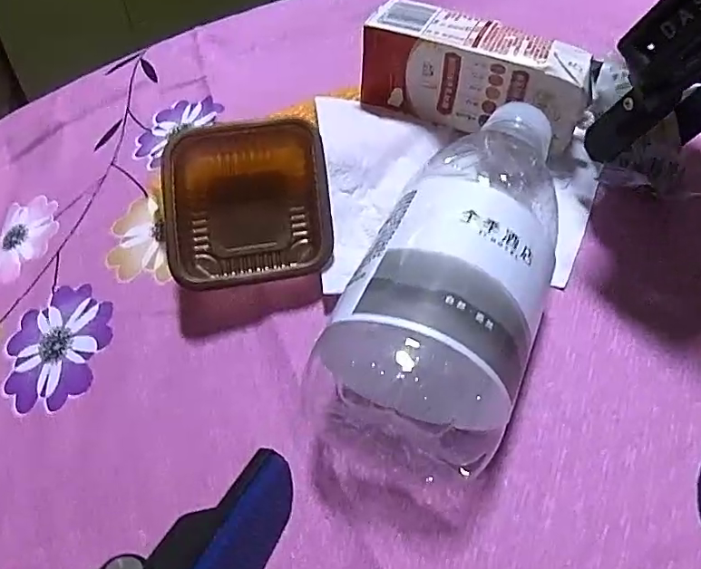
Measure how far the tabletop near column 680, row 403 and the spot at pixel column 595, row 284 are from each other.
1: 18.2 cm 2: 10.8 cm 3: 6.4 cm
Answer:
3
Which is at less depth: the tabletop near column 680, row 403 or the brown plastic tray near column 245, row 204?
1: the tabletop 2: the brown plastic tray
Answer:
1
Depth reading at the spot at pixel column 280, row 492?
1: 6.6 cm 2: 11.4 cm 3: 2.2 cm 4: 3.9 cm
Answer:
2
The spot at pixel column 256, row 296 or the spot at pixel column 173, row 429: which one is nearer the camera?
1: the spot at pixel column 256, row 296 2: the spot at pixel column 173, row 429
Answer:
2
What is the distance between the brown plastic tray near column 245, row 204 and the spot at pixel column 372, row 58, measured point to point?
1: 46.7 cm 2: 9.9 cm 3: 21.5 cm
Answer:
2
